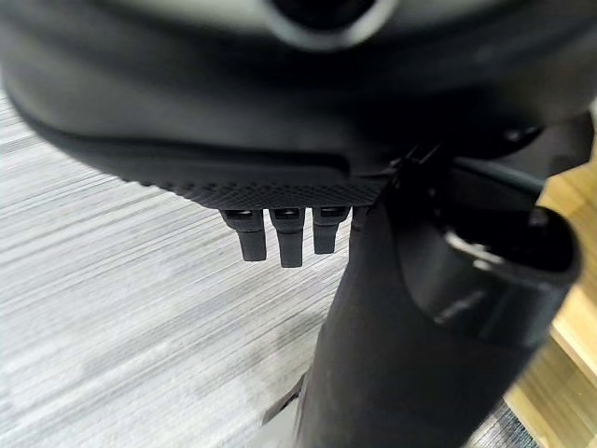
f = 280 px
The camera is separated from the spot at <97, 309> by 48.2 centimetres.
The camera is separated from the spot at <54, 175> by 56.6 centimetres.
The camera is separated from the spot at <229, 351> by 48.6 centimetres.
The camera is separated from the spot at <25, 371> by 43.3 centimetres.
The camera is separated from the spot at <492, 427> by 50.5 centimetres.
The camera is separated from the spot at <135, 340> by 47.4 centimetres.
